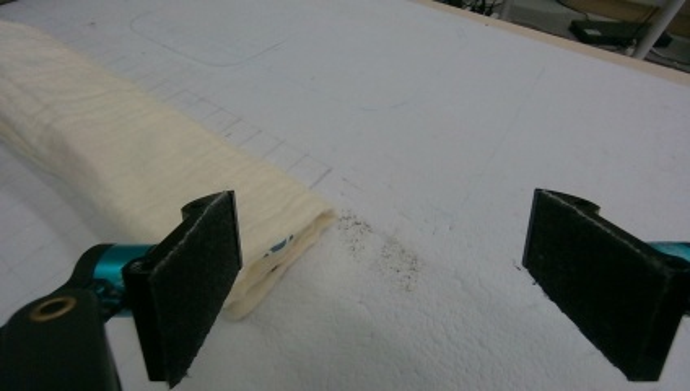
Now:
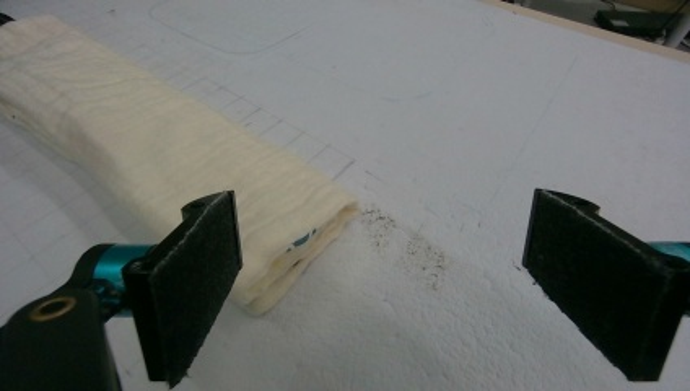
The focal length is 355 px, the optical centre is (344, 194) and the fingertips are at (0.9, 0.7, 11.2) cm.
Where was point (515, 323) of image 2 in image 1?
[483, 320]
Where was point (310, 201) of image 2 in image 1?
[287, 208]
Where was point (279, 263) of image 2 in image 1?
[256, 268]
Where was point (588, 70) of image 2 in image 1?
[555, 80]
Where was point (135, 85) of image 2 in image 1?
[119, 97]
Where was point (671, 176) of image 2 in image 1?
[629, 179]
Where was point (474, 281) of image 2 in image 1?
[445, 281]
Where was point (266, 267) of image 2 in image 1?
[244, 272]
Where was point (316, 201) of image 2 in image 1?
[294, 208]
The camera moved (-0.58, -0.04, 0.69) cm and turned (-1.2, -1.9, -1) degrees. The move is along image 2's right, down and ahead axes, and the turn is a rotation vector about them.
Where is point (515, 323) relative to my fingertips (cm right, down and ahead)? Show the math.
Match in image 1: (483, 320)
Lens distortion: small
Corrected for the turn = (483, 320) rotated by (1.2, 1.9, 1) degrees = (493, 316)
Disparity in x = 493 - 515 = -22 px
Pixels from centre = 493 - 344 = 149 px
Depth = (focal length * move right - pixels from centre * move ahead) / disparity = (355 * (-0.58) - 149 * 0.69) / (-22) = (-205.9 - 102.81) / (-22) = -308.71 / (-22) = 14.0 cm
Right of the camera = (x - centre x) * depth / focal length = (515 - 344) * 14.0 / 355 = 6.7 cm
Down from the camera = (y - centre y) * depth / focal length = (323 - 194) * 14.0 / 355 = 5.1 cm
From the fingertips = (right, down, depth) - fingertips = (6.7, 5.1, 14.0) - (0.9, 0.7, 11.2) = (5.8, 4.4, 2.8) cm
Between the fingers? no
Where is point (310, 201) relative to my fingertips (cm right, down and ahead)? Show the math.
Match in image 1: (287, 208)
Lens distortion: small
Corrected for the turn = (287, 208) rotated by (1.2, 1.9, 1) degrees = (299, 200)
Disparity in x = 299 - 310 = -11 px
Pixels from centre = 299 - 344 = -45 px
Depth = (focal length * move right - pixels from centre * move ahead) / disparity = (355 * (-0.58) - (-45) * 0.69) / (-11) = (-205.9 - (-31.05)) / (-11) = -174.85 / (-11) = 15.9 cm
Right of the camera = (x - centre x) * depth / focal length = (310 - 344) * 15.9 / 355 = -1.5 cm
Down from the camera = (y - centre y) * depth / focal length = (201 - 194) * 15.9 / 355 = 0.3 cm
From the fingertips = (right, down, depth) - fingertips = (-1.5, 0.3, 15.9) - (0.9, 0.7, 11.2) = (-2.4, -0.4, 4.7) cm
Between the fingers? no
